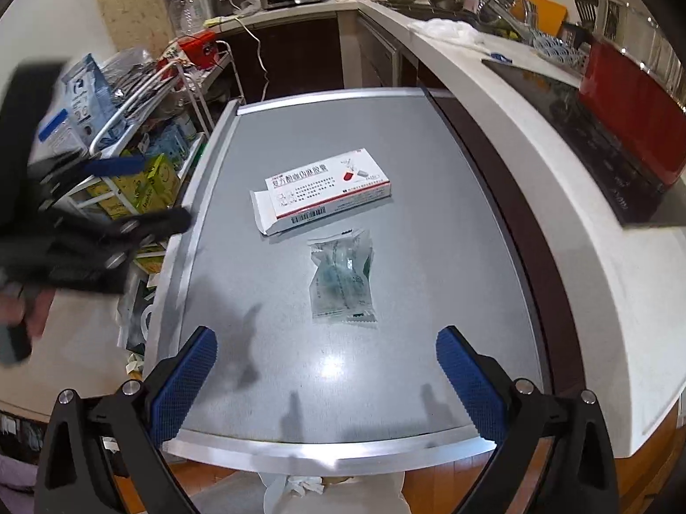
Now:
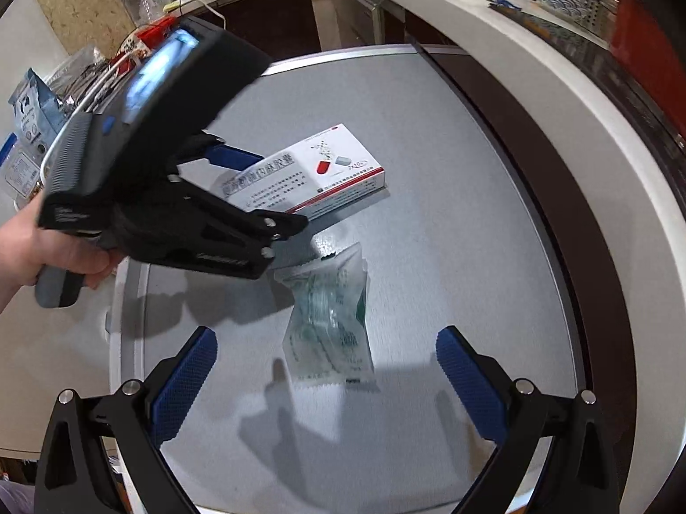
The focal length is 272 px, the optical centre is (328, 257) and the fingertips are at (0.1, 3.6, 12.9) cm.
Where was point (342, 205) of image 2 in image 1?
[359, 204]
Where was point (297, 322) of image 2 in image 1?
[323, 268]
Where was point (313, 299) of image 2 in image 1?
[336, 252]
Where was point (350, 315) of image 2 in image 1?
[359, 268]
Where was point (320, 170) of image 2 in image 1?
[346, 178]
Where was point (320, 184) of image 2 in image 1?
[345, 187]
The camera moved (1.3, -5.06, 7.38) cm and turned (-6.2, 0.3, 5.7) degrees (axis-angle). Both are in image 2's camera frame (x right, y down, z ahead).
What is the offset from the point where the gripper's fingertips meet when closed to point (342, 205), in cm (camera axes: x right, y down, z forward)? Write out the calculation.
Same point in image 1: (359, 204)
Lens distortion: small
Without the rotation = (359, 204) rotated by (6.2, -0.3, -5.7) degrees = (351, 170)
Parallax in y = 170 - 205 = -35 px
Pixels from centre = 170 - 257 = -87 px
Depth = (focal length * move down - pixels from centre * move ahead) / parallax = (272 * (-5.06) - (-87) * 7.38) / (-35) = (-1376.32 - (-642.06)) / (-35) = -734.26 / (-35) = 21.0 cm
Right of the camera = (x - centre x) * depth / focal length = (342 - 328) * 21.0 / 272 = 1.1 cm
Down from the camera = (y - centre y) * depth / focal length = (205 - 257) * 21.0 / 272 = -4.0 cm
Offset = (right, down, depth) - fingertips = (1.1, -4.0, 21.0) - (0.1, 3.6, 12.9) = (1.0, -7.6, 8.1) cm
Between the fingers? no
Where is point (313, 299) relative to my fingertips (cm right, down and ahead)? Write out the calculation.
Same point in image 1: (336, 252)
Lens distortion: small
Without the rotation = (336, 252) rotated by (6.2, -0.3, -5.7) degrees = (333, 222)
Parallax in y = 222 - 299 = -77 px
Pixels from centre = 222 - 257 = -35 px
Depth = (focal length * move down - pixels from centre * move ahead) / parallax = (272 * (-5.06) - (-35) * 7.38) / (-77) = (-1376.32 - (-258.3)) / (-77) = -1118.02 / (-77) = 14.5 cm
Right of the camera = (x - centre x) * depth / focal length = (313 - 328) * 14.5 / 272 = -0.8 cm
Down from the camera = (y - centre y) * depth / focal length = (299 - 257) * 14.5 / 272 = 2.2 cm
Offset = (right, down, depth) - fingertips = (-0.8, 2.2, 14.5) - (0.1, 3.6, 12.9) = (-0.9, -1.4, 1.6) cm
Between the fingers? no
